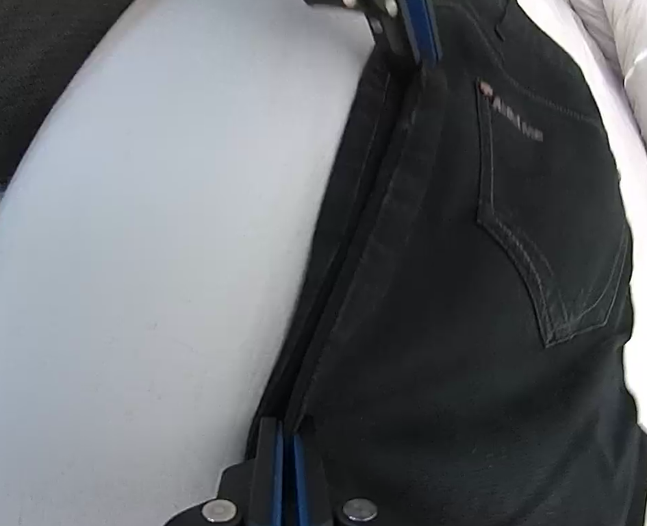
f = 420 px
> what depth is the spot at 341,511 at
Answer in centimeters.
I'd say 7.3 cm.
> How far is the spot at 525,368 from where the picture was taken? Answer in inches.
It's about 7.6 in away.
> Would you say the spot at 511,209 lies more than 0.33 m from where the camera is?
No
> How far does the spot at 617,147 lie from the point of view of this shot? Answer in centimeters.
Around 45.7 cm.
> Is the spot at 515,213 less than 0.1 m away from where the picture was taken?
No
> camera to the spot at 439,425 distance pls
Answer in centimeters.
The camera is 16.1 cm from the spot at 439,425.
